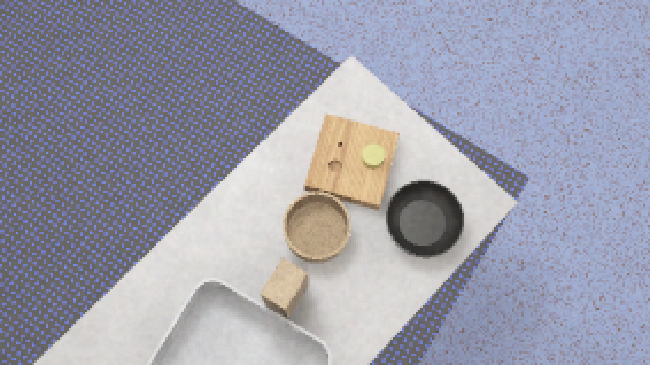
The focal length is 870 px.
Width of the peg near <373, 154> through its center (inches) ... 1.1
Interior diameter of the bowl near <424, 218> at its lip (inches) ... 3.7
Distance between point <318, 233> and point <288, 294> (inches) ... 5.6
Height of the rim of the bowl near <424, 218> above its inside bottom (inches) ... 1.1
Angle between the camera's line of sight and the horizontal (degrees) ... 76
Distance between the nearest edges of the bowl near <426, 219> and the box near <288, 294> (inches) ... 4.5
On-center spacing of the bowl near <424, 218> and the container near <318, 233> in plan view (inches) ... 5.3
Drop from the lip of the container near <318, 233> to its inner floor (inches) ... 1.5
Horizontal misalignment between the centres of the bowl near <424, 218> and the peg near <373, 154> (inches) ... 3.9
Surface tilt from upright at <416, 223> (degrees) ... 90
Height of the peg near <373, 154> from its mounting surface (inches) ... 0.8
